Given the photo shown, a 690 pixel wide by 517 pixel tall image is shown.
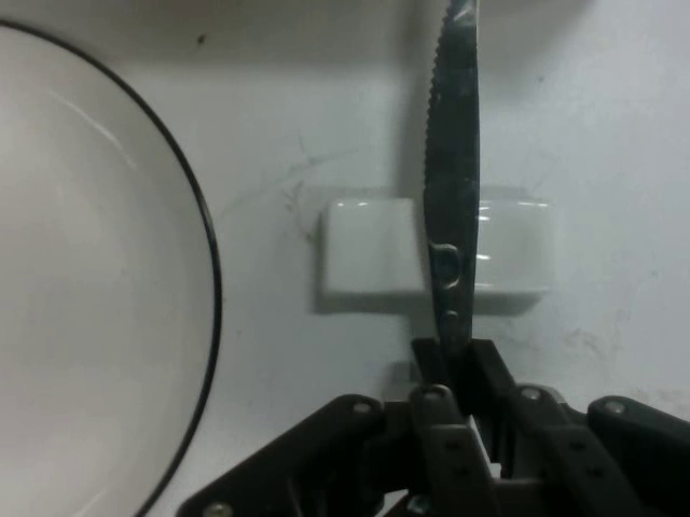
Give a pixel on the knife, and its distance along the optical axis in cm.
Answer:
(454, 183), 18.3 cm

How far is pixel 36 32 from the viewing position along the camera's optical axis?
0.223 meters

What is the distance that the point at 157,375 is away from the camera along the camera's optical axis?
20.8cm

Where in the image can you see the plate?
[96,281]

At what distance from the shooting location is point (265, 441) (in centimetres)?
20.8

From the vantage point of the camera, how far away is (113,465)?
0.203 m

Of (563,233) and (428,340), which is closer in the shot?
(428,340)

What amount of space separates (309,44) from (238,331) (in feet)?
0.330

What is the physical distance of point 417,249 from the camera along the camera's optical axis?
20.3 centimetres

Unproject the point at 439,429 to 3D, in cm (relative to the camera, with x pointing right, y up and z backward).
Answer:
(1.7, -3.1, -11.7)

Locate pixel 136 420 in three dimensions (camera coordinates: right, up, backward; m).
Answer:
(-0.066, -0.051, -0.206)

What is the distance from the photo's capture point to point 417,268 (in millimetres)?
203

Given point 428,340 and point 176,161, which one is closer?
point 428,340

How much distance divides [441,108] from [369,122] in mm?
44

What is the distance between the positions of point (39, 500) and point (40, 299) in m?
0.062

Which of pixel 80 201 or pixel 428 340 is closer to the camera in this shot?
pixel 428 340

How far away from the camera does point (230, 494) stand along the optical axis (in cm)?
10.4

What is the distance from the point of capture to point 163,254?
0.211m

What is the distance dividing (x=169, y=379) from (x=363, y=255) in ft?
0.239
